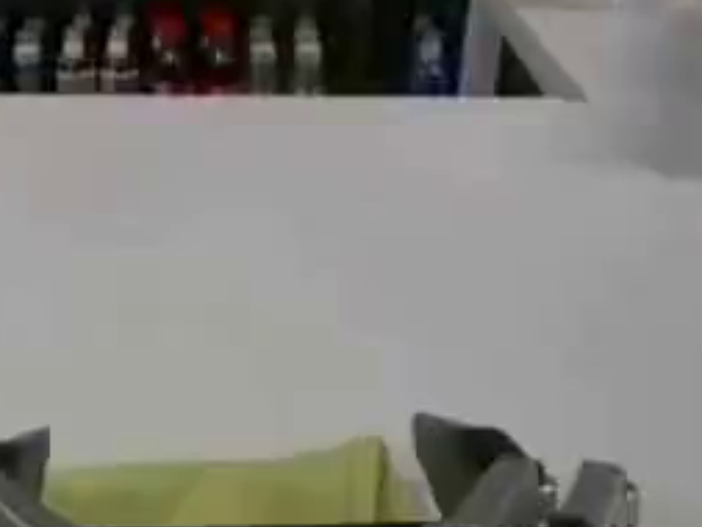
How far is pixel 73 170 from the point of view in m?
0.54

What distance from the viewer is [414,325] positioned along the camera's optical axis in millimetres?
429

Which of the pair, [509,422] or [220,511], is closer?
[220,511]

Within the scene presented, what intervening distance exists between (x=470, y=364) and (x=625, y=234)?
0.506 ft

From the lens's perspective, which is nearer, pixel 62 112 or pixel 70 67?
pixel 62 112

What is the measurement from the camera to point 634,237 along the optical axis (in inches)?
20.31

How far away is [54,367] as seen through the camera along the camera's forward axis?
15.04 inches

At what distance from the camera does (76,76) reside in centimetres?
132.2

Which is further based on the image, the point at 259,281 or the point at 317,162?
the point at 317,162

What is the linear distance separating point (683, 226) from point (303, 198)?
0.678ft

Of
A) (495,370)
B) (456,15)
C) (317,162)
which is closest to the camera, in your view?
(495,370)

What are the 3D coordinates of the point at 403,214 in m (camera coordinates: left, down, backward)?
(-0.027, -0.027, -0.517)

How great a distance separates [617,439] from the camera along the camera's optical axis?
375 mm

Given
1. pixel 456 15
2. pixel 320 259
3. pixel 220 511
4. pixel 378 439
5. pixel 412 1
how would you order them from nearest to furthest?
pixel 220 511 < pixel 378 439 < pixel 320 259 < pixel 412 1 < pixel 456 15

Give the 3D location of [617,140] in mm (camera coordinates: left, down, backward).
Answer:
(-170, -80, -626)

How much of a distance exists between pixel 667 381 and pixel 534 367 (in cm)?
5.5

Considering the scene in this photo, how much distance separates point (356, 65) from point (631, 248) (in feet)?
2.87

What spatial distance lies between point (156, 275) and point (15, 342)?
0.08 metres

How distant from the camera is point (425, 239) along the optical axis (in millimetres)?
498

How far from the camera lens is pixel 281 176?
1.799 ft

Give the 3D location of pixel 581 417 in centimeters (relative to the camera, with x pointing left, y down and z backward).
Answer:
(-9.0, 6.2, -38.5)

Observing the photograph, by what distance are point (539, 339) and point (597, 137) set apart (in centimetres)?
23.9

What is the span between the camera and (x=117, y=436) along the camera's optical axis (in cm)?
35.0
